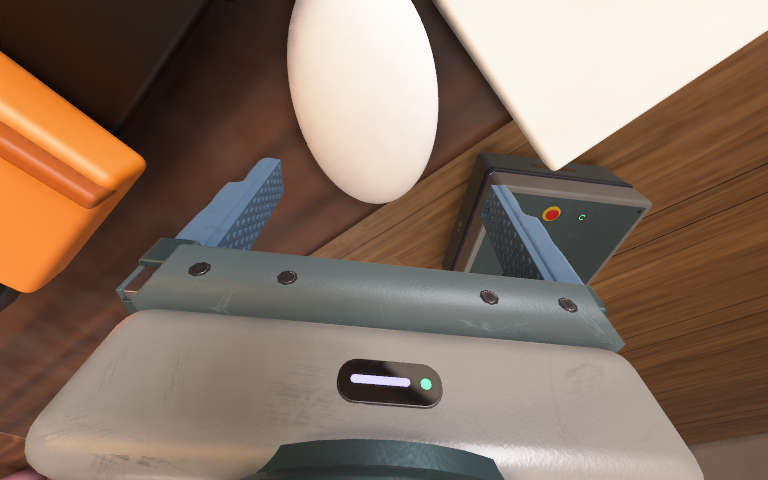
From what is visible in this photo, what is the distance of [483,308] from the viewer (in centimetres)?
7.1

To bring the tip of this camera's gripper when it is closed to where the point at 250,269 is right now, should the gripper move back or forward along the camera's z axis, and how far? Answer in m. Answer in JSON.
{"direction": "back", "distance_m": 0.089}

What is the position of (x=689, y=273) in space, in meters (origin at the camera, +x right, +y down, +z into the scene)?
(1.363, 0.149, 1.310)

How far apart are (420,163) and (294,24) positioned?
0.100 m

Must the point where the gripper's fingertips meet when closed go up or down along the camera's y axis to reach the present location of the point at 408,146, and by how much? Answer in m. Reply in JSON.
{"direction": "up", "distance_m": 0.028}

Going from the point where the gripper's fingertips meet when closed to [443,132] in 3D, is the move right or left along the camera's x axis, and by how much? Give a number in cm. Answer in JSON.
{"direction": "right", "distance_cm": 4.0}

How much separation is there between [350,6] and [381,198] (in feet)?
0.366

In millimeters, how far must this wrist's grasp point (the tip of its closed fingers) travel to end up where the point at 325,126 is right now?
55

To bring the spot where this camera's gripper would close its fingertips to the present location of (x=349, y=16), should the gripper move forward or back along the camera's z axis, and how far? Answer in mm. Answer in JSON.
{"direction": "back", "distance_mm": 25}

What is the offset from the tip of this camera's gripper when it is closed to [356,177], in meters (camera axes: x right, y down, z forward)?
(-0.019, -0.014, 0.037)

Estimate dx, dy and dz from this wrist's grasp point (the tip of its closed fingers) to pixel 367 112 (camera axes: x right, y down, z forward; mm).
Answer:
(-10, -42, 1)

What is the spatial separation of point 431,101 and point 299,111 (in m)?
0.079

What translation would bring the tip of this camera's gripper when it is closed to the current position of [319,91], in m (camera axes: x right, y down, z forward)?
(-0.036, -0.053, 0.000)

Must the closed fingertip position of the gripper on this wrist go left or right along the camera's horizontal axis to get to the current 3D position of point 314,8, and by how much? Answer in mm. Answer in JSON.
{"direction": "left", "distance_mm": 34}

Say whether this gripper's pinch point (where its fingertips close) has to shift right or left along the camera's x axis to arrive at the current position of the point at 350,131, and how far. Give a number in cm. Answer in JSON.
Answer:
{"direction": "left", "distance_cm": 2.0}

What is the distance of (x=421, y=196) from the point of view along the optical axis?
3.578 feet

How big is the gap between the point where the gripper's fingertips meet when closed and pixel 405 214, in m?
0.986

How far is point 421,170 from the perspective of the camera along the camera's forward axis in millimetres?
196

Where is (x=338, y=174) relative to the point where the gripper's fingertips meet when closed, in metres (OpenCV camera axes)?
(-0.032, -0.017, 0.040)

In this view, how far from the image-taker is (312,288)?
0.229 feet
